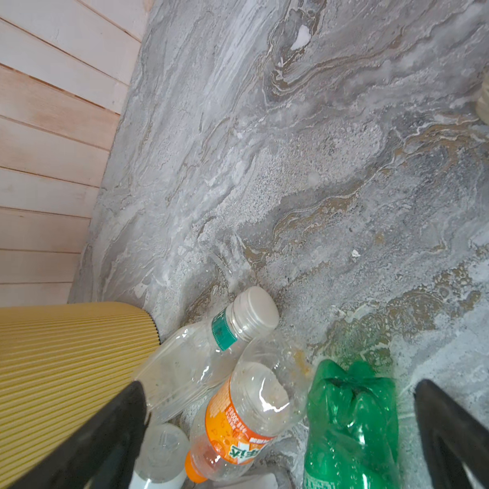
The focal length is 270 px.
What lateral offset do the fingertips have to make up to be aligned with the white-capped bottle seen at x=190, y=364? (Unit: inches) From here, 3.3in left.
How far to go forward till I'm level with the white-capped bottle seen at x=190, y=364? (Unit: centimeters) 11.0cm along the approach axis.
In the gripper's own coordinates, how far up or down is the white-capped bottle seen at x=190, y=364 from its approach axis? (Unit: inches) Go 4.5in down.
